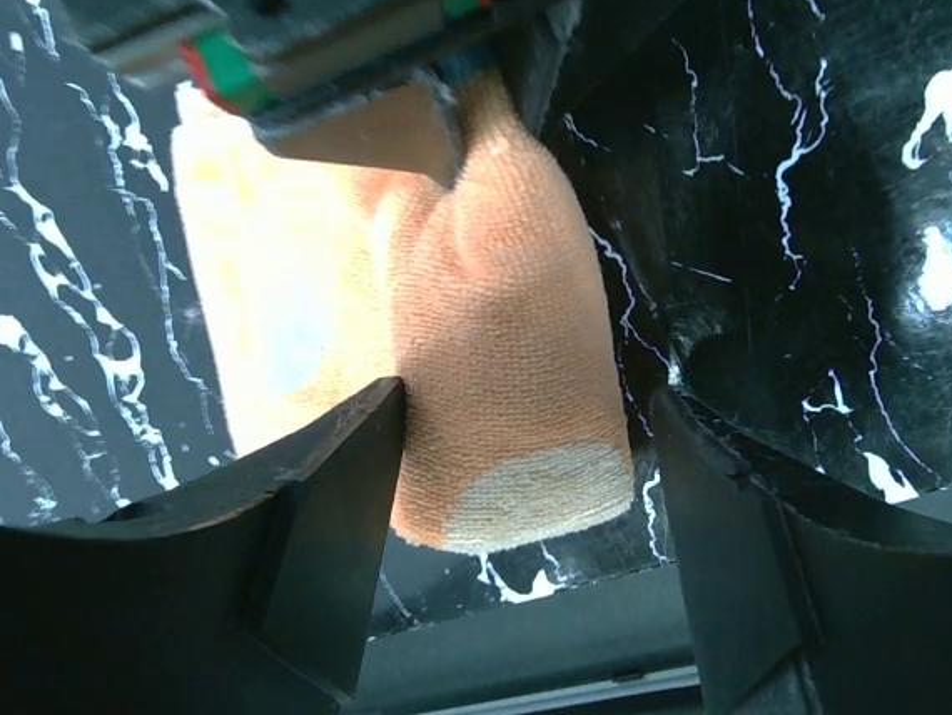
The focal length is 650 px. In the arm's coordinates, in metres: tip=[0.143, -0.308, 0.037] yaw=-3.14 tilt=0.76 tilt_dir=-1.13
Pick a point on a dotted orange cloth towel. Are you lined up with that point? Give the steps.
Dotted orange cloth towel: at (346, 276)
Going straight down, the gripper lands at: (528, 404)
Error right in the image ≈ -0.062 m
Error up in the image ≈ 0.024 m
Image right, in the arm's axes = (cos(yaw), sin(yaw)) = (cos(-3.14), sin(-3.14)) = (-1.000, -0.002)
Image up, in the arm's axes = (-sin(yaw), cos(yaw)) = (0.002, -1.000)
Move = error right × image right + error up × image up = -0.062 × (-1.000, -0.002) + 0.024 × (0.002, -1.000) = (0.062, -0.024) m
Target = tip + move = (0.143, -0.308) + (0.062, -0.024) = (0.205, -0.332) m
Length of the move = √(0.062² + (-0.024)²) = 0.066 m
Lined up (within 0.02 m)? 0.066 ≥ 0.02, so no
